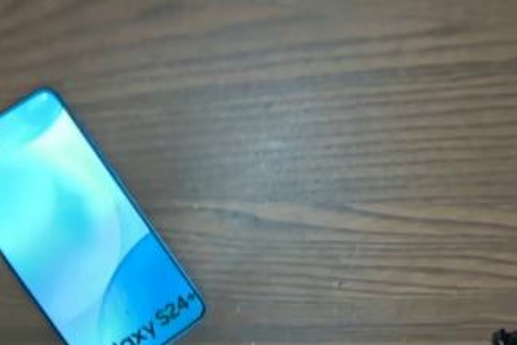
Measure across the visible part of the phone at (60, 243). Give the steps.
True size ≈ 7.4 cm
Opposite edges: (17, 275), (129, 194)
Apparent size = sqrt((129 - 17)^2 + (275 - 194)^2) = 138 px
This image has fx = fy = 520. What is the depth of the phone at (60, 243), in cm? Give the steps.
Depth = focal length * true size / apparent size = 520 * 7.4 / 138 = 27.9 cm
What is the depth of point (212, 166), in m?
0.31
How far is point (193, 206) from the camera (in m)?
0.30
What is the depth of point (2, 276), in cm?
28.4
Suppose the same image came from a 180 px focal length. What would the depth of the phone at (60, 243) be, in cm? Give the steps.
Depth = focal length * true size / apparent size = 180 * 7.4 / 138 = 9.7 cm
